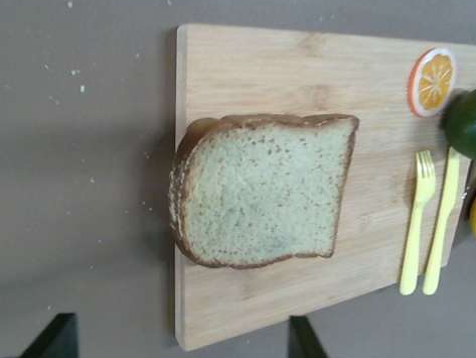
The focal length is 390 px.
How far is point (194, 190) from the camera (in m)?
0.243
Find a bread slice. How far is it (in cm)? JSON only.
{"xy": [257, 181], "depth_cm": 26.4}
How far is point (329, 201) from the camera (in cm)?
30.1
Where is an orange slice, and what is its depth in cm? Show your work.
Location: (432, 82)
Edge pixels: (423, 116), (440, 48)
Apparent size = √((440 − 423)² + (116 − 48)²) = 70 px
Physical size ≈ 5.8 cm
Distance = focal length × physical size / apparent size = 390 × 5.8 / 70 = 32.3 cm
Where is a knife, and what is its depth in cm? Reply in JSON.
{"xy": [449, 191], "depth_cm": 39.4}
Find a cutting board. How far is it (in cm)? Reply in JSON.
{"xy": [232, 70], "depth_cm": 25.1}
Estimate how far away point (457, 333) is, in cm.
53.6
